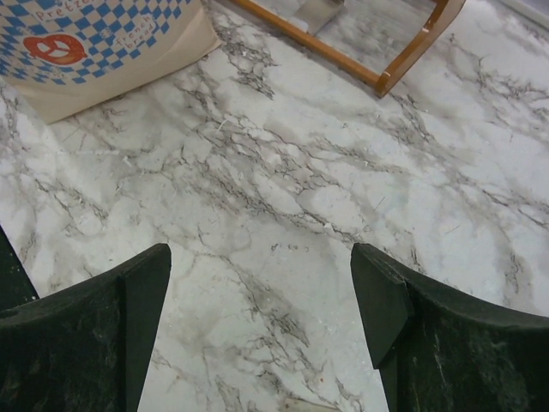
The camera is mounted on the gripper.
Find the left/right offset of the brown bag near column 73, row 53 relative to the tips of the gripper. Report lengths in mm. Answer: Left: 196 mm
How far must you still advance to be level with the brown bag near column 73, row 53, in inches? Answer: 10.2 in
